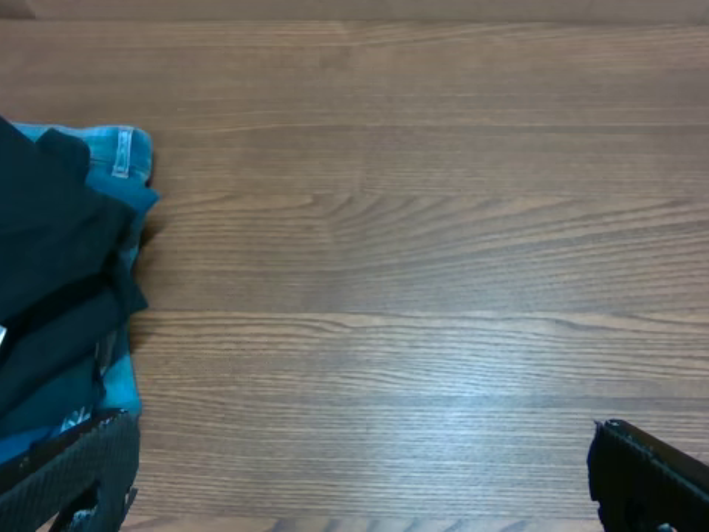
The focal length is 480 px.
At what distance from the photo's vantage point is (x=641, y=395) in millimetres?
385

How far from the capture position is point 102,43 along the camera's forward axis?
0.573m

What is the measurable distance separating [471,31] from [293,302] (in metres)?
0.395

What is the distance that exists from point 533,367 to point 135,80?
0.517 meters

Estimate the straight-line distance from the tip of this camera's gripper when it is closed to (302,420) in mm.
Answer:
306

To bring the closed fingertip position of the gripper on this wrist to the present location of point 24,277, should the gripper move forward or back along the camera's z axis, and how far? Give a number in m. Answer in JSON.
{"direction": "forward", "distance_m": 0.201}

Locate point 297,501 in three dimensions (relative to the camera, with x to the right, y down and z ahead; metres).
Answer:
(-0.042, 0.177, 0.360)

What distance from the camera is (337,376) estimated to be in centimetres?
39.9

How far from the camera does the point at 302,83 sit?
1.769ft

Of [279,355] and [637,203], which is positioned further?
[637,203]

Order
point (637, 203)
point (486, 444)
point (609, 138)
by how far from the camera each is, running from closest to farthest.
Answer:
point (486, 444)
point (637, 203)
point (609, 138)

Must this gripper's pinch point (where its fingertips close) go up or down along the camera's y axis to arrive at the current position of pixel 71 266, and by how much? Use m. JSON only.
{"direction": "up", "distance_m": 0.033}

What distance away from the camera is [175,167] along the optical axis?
0.493 metres

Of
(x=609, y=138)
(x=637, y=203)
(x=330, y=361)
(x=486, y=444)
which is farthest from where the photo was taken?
(x=609, y=138)

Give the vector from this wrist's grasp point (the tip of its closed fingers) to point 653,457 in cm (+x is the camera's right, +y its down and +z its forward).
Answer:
(4.6, -0.3, -2.1)

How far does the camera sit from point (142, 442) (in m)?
0.380

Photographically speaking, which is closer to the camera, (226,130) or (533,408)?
(533,408)

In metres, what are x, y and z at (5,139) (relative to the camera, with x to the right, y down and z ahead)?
(-0.245, -0.089, 0.340)

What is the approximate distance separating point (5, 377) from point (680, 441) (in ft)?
1.590

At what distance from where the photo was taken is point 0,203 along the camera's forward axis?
322 mm

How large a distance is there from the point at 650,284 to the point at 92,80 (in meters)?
0.621

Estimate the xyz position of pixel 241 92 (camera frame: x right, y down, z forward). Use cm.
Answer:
(-12.5, -19.3, 53.5)

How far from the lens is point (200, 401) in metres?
0.393

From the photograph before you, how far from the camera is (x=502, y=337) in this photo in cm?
40.9

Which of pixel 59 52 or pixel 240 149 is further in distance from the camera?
pixel 59 52

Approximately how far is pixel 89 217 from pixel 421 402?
283 millimetres

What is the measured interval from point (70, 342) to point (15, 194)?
0.349 ft
